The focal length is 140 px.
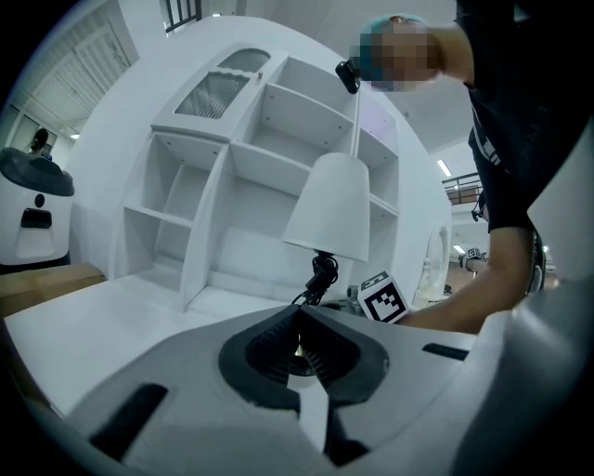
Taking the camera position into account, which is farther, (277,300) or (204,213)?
(277,300)

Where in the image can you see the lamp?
(328, 209)

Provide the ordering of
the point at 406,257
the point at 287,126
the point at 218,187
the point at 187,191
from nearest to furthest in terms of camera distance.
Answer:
the point at 218,187 < the point at 187,191 < the point at 287,126 < the point at 406,257

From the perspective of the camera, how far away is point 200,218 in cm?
31.9

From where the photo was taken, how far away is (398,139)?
22.50 inches

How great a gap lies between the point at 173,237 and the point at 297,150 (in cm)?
70.8

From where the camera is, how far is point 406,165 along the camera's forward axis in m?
0.926

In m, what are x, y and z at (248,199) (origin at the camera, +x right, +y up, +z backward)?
(-0.214, 0.164, -0.582)

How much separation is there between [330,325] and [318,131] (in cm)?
74.3

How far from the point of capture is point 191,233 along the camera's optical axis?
30.9 centimetres

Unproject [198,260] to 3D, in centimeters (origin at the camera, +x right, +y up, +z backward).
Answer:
(-29.7, -7.2, -36.6)

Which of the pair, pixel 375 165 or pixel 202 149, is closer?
pixel 202 149

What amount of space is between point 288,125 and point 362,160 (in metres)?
0.428

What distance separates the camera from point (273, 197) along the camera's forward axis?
61.5 cm

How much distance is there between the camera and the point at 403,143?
94.0 centimetres

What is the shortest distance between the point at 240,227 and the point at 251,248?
10.4cm

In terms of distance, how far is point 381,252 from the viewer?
1.889ft

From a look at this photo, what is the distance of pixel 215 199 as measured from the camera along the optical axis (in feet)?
1.271
